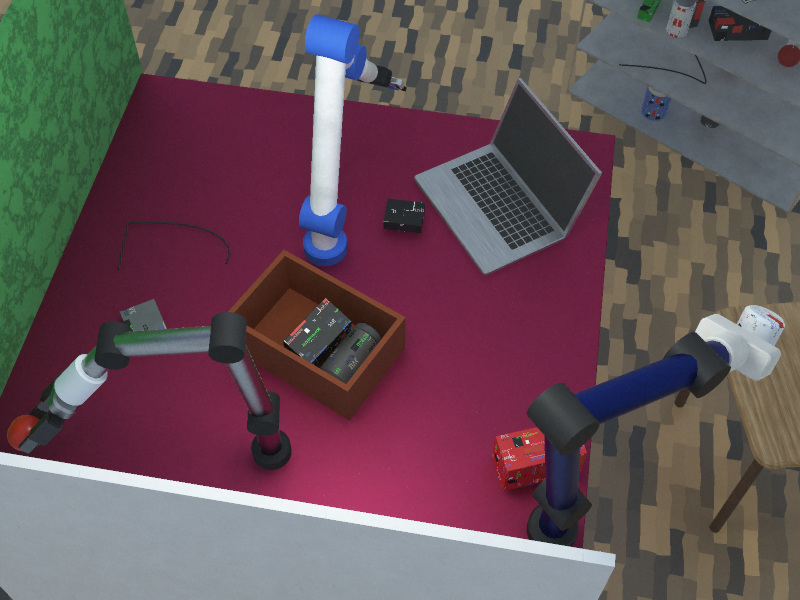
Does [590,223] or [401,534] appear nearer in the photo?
[401,534]

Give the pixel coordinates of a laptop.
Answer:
(513,186)

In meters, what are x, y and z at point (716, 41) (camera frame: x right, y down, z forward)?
(0.982, -0.802, 3.266)

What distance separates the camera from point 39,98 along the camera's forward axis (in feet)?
6.854

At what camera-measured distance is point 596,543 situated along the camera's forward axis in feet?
9.202

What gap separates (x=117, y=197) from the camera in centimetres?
239.6

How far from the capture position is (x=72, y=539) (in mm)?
1930

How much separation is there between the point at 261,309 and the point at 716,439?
147.2cm

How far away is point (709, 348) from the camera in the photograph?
5.345ft

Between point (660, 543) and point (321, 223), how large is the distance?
1.331 meters

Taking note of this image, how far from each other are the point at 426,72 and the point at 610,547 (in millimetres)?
1830

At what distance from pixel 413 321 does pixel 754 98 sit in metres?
1.789

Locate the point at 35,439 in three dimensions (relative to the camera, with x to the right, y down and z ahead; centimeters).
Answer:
(-65.0, 24.9, 187.6)

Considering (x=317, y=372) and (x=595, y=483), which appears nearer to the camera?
(x=317, y=372)

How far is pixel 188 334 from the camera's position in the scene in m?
1.703

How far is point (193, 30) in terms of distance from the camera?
12.767 ft

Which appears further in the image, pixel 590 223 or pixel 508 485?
pixel 590 223

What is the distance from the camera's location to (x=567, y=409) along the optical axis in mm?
1470
